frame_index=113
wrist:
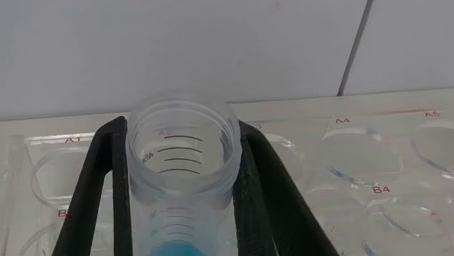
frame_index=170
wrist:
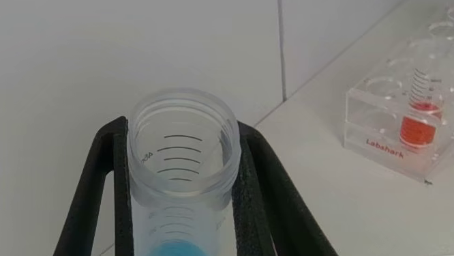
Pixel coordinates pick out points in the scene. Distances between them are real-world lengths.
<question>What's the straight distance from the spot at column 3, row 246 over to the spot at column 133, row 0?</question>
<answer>22.2 cm</answer>
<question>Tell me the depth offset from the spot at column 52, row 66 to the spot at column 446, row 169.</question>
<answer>16.5 cm</answer>
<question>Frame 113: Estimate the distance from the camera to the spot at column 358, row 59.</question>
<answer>31.2 cm</answer>
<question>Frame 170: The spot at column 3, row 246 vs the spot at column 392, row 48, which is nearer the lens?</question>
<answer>the spot at column 3, row 246</answer>
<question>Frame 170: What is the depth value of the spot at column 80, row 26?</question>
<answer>30.4 cm</answer>
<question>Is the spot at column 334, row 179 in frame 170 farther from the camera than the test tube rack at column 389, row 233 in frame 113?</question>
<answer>yes</answer>
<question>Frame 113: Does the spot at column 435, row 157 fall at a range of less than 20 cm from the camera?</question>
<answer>no</answer>
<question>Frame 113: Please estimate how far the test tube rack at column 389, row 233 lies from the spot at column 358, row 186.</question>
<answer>3.0 cm</answer>
